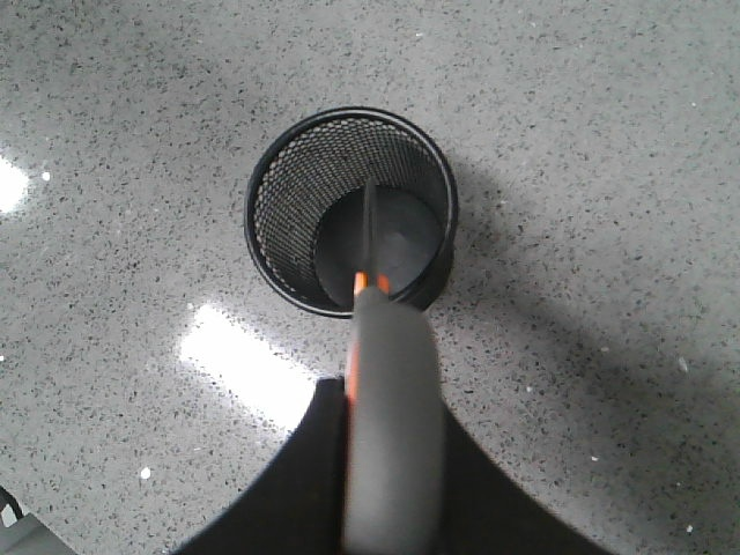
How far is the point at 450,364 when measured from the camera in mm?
310

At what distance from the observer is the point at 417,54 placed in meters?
0.347

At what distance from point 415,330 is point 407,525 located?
2.5 centimetres

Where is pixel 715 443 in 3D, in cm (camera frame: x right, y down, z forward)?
(17.0, 8.9, 28.5)

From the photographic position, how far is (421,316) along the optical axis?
81 millimetres

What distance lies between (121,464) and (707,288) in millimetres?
334

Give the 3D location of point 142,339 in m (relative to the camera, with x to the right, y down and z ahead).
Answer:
(-0.137, 0.044, 0.337)

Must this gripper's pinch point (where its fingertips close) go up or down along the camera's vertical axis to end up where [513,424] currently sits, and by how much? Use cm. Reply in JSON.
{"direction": "down", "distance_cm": 5.2}

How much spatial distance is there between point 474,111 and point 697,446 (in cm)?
21.4

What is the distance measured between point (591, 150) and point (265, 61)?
20.5 centimetres

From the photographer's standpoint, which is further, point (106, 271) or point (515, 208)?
point (106, 271)

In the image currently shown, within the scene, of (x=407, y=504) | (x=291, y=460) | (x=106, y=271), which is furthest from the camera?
(x=106, y=271)

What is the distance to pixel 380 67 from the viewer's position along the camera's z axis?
0.349 meters

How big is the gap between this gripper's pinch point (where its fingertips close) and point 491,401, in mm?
200

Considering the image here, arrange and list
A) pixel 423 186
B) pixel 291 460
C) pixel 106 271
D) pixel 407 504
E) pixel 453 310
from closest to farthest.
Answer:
pixel 407 504, pixel 291 460, pixel 423 186, pixel 453 310, pixel 106 271

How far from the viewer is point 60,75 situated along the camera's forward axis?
37.9 centimetres

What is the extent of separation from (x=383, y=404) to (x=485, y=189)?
0.893 ft

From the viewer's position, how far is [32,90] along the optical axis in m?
0.380

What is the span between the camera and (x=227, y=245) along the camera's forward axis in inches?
13.39

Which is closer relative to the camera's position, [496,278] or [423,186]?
[423,186]

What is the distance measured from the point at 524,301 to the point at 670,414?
9.0cm

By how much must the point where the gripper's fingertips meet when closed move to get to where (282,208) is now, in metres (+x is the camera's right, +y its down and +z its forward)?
(-0.044, -0.059, 0.153)

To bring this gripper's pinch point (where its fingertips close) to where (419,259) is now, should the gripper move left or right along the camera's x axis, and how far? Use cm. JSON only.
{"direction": "right", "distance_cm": 2.4}

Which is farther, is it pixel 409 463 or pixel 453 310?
pixel 453 310

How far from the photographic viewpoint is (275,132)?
350 mm

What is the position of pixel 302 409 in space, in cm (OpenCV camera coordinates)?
(-4.0, 8.1, 31.6)

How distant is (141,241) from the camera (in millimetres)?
349
